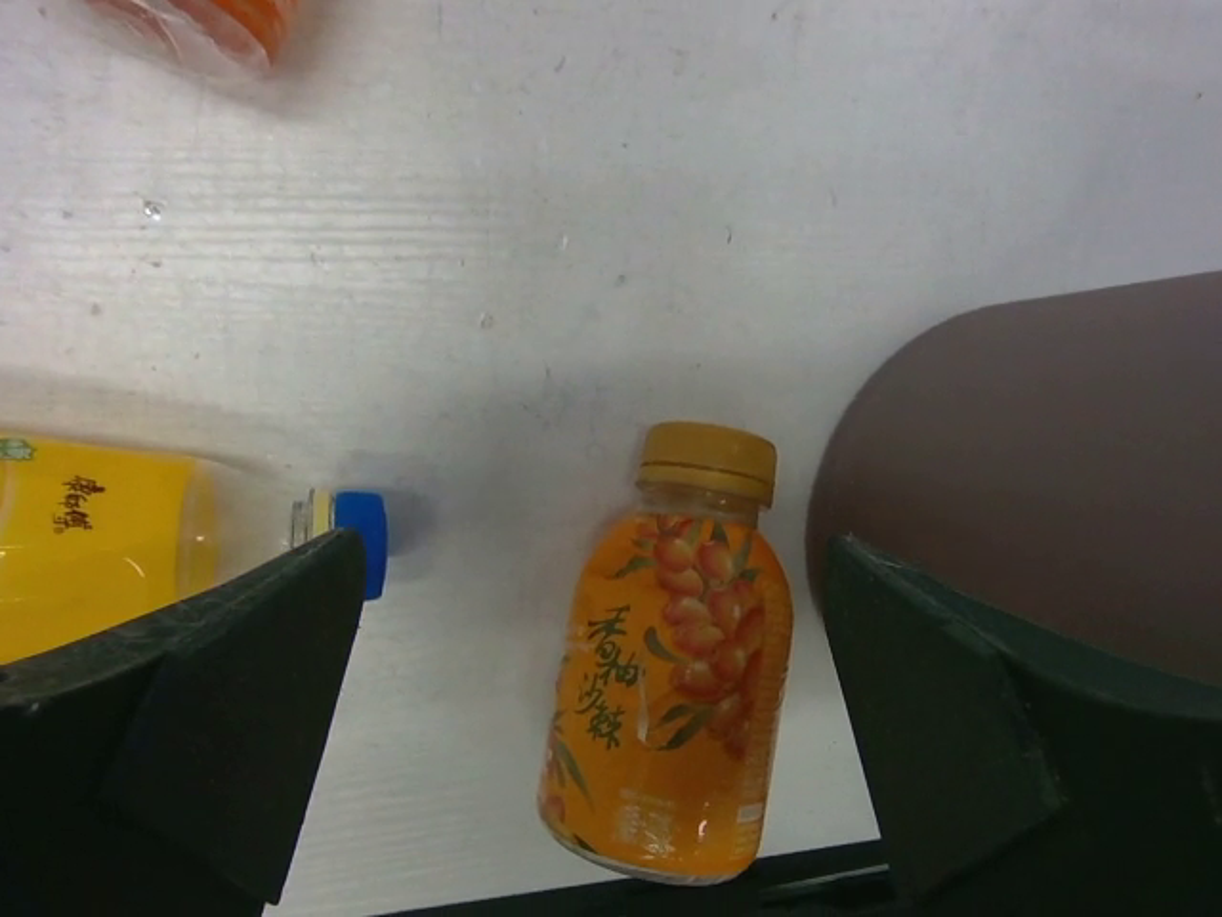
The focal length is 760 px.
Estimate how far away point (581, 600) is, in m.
0.212
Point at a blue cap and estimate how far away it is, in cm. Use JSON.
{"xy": [358, 511], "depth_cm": 19.9}
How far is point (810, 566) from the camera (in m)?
0.260
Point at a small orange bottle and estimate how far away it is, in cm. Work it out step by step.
Location: (680, 625)
Edges: (639, 876), (713, 427)
Apparent size = sqrt((713 - 639)^2 + (876 - 427)^2) = 455 px
Actual size: about 11.7 cm
Depth = focal length * actual size / apparent size = 760 * 11.7 / 455 = 19.5 cm
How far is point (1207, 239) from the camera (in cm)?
27.8
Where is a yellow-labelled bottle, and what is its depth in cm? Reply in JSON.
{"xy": [111, 533], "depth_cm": 16.7}
